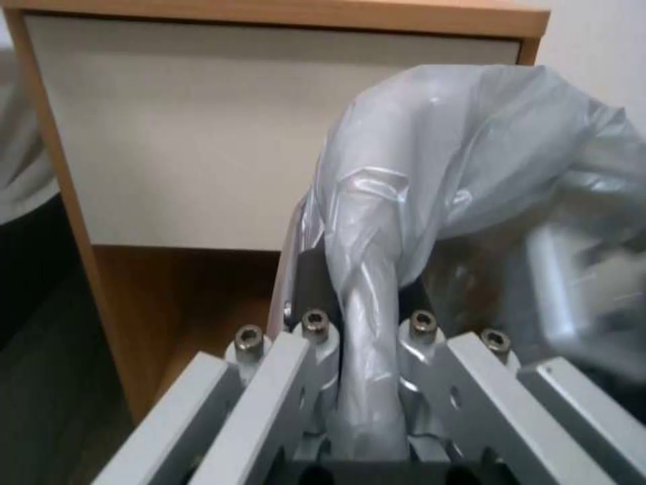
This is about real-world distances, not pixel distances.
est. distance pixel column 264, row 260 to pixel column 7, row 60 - 45.9cm
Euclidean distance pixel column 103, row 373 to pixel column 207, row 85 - 49.9cm
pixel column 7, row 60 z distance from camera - 29.2cm
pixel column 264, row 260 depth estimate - 69.4cm
